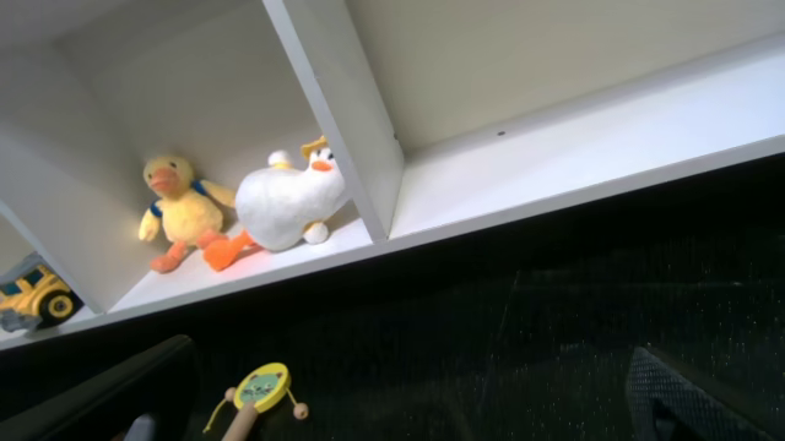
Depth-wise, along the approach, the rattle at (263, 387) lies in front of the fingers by 159 mm.
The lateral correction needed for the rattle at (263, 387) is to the left.
